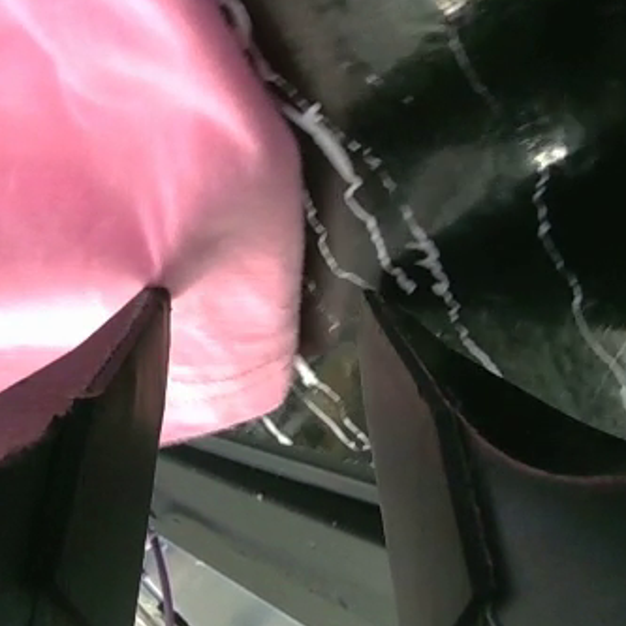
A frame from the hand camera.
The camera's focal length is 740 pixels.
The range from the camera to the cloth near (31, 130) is six inches.
